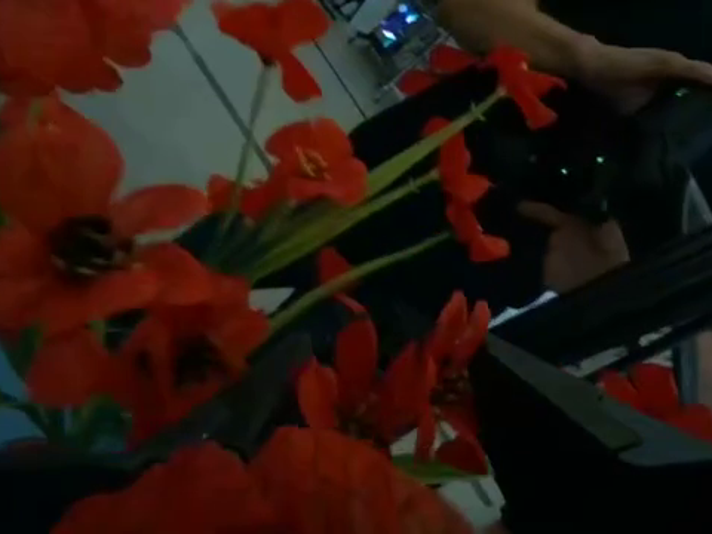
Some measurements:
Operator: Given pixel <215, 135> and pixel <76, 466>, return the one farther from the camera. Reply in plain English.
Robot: Checking pixel <215, 135> against pixel <76, 466>, the farther from the camera turns out to be pixel <215, 135>.
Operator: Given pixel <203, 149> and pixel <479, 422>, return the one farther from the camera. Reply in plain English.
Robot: Checking pixel <203, 149> against pixel <479, 422>, the farther from the camera turns out to be pixel <203, 149>.
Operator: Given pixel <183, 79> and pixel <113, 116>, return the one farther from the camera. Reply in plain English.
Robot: Checking pixel <183, 79> against pixel <113, 116>, the farther from the camera turns out to be pixel <183, 79>.
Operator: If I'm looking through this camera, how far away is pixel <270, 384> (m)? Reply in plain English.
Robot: Pixel <270, 384> is at a depth of 0.08 m.
